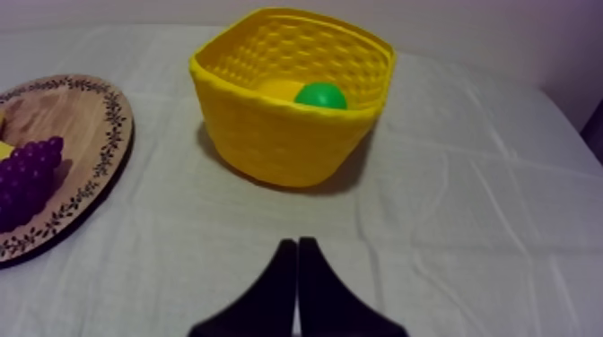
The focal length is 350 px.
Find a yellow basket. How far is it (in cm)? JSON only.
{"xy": [284, 140], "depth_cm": 29.1}
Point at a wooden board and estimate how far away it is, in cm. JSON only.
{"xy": [72, 107], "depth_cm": 36.5}
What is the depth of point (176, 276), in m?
0.260
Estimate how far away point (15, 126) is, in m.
0.329
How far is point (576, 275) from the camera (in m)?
0.328
